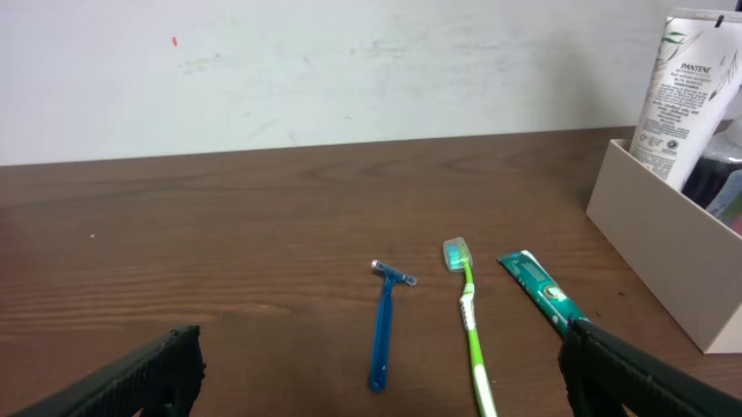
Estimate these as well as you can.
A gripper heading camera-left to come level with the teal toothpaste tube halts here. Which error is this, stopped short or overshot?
overshot
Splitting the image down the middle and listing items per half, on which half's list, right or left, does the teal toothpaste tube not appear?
left
